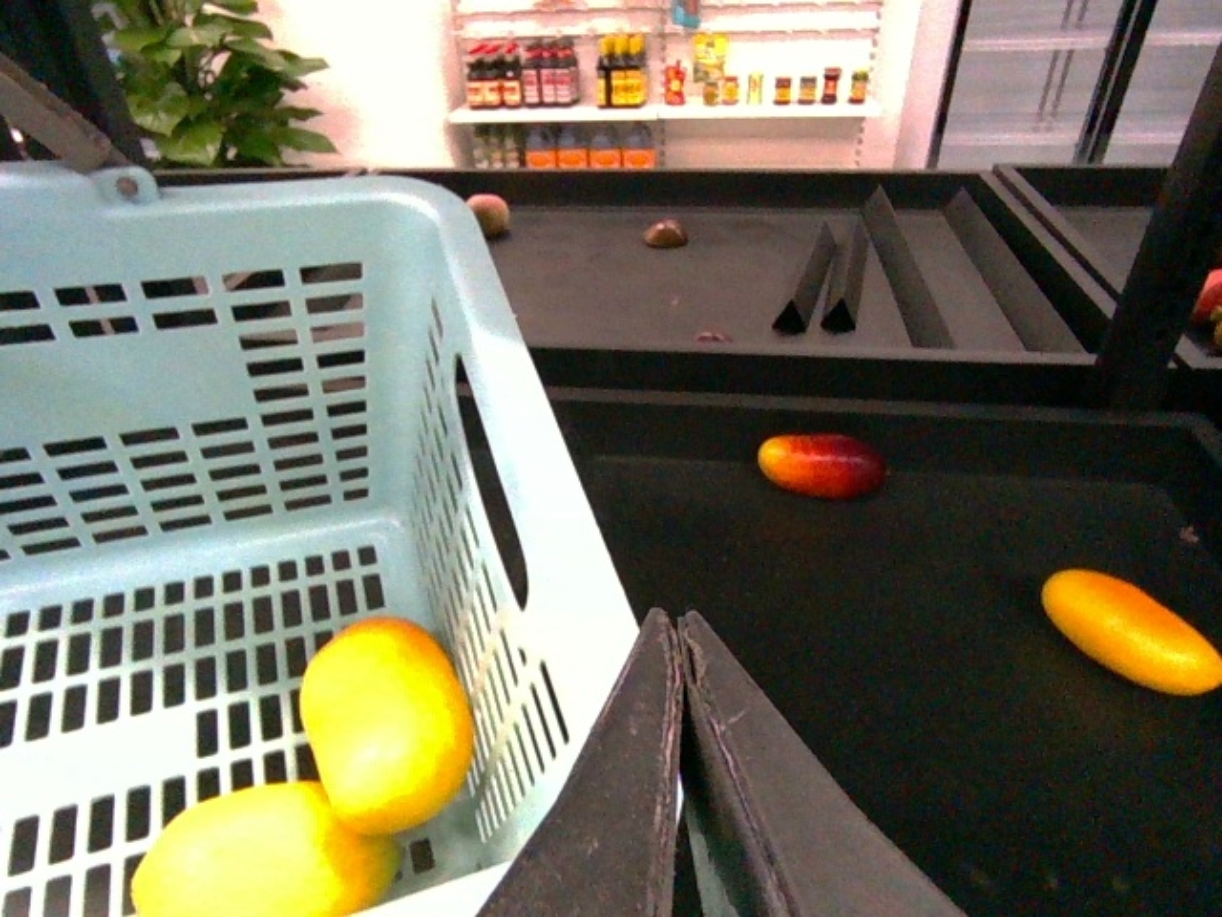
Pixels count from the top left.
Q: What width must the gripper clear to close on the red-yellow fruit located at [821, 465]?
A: I'd put it at 2.6 inches.
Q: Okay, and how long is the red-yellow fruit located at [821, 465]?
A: It measures roughly 4.8 inches.
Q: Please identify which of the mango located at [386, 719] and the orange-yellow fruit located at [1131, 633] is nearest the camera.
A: That's the mango.
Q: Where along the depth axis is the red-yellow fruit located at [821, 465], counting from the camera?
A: About 29.4 inches from the camera.
